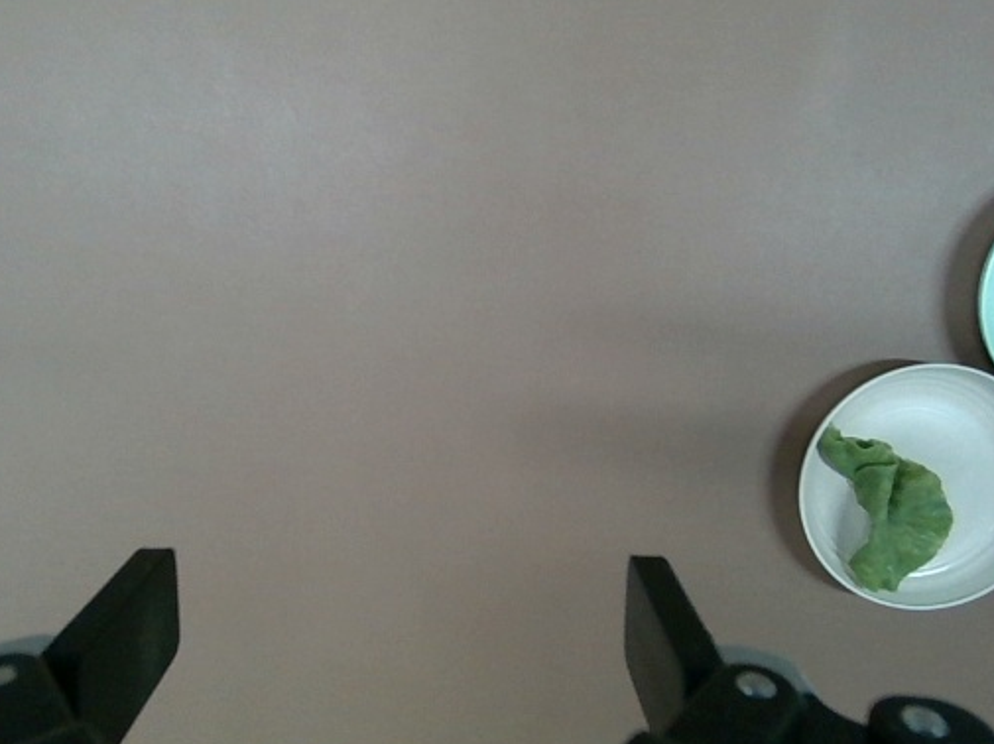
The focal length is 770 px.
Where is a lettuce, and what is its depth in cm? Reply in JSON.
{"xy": [894, 508], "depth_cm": 58.4}
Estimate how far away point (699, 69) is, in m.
0.580
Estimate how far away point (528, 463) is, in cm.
61.8
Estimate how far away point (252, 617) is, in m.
0.640
